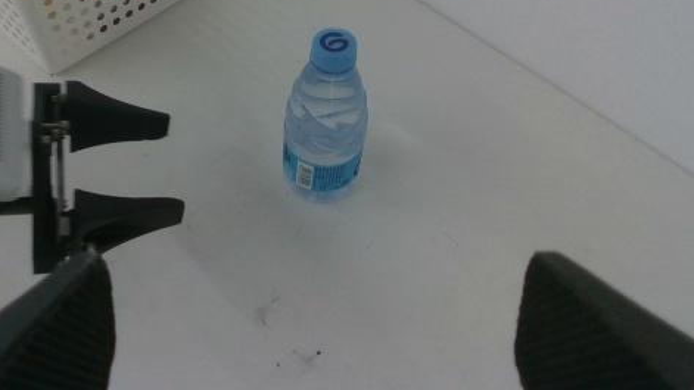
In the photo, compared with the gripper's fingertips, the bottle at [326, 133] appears higher.
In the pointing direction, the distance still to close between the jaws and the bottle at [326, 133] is 358 mm.
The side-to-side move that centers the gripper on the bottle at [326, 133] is 25 mm right.
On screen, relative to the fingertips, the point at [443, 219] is higher.
